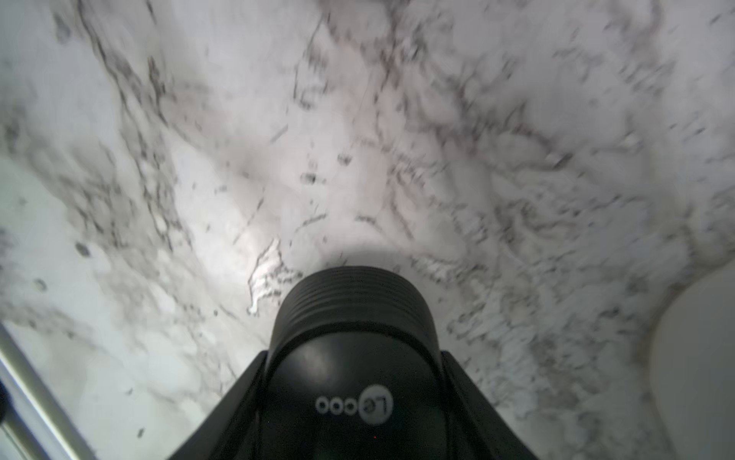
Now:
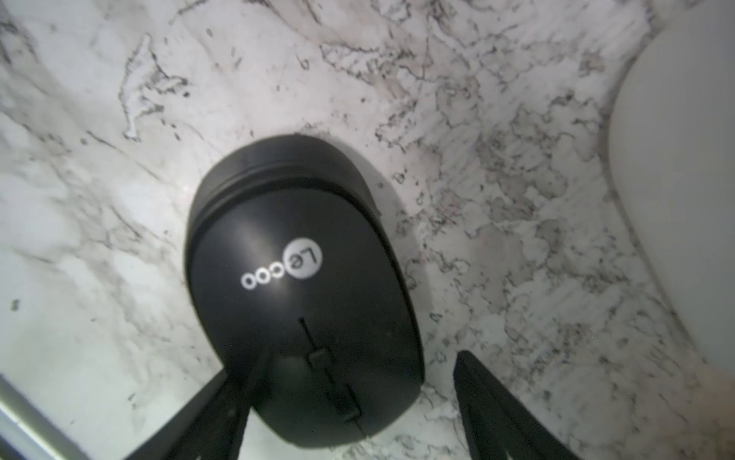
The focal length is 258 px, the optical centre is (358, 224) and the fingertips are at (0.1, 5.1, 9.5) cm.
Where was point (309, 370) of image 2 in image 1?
out of view
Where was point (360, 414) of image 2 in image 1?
out of view
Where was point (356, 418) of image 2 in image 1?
out of view
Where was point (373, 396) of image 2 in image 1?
out of view
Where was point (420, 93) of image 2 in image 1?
[488, 298]
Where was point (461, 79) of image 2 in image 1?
[524, 290]
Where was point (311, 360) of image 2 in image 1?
out of view
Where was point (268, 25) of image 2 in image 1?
[371, 237]
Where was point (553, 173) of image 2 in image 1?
[597, 373]
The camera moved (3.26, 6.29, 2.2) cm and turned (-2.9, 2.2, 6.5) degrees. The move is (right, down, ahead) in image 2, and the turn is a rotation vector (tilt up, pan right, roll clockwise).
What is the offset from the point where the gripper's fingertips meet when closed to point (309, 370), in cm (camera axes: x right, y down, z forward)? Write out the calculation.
Match in image 1: out of view, so can't triangulate
Estimated depth ≈ 7.7 cm
Right of the camera ≈ -1.5 cm
Down from the camera ≈ 4.1 cm
From the fingertips = (right, down, depth) − fingertips = (-1.5, 4.1, 7.7) − (0.1, 5.1, 9.5) = (-1.6, -1.0, -1.8) cm
Is that point where the fingertips would close? maybe
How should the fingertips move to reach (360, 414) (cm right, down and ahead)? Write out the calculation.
Match in image 1: out of view, so can't triangulate
Estimated depth ≈ 8.3 cm
Right of the camera ≈ 0.1 cm
Down from the camera ≈ 5.7 cm
From the fingertips = (right, down, depth) − fingertips = (0.1, 5.7, 8.3) − (0.1, 5.1, 9.5) = (0.0, 0.6, -1.2) cm
Is that point where the fingertips would close? yes
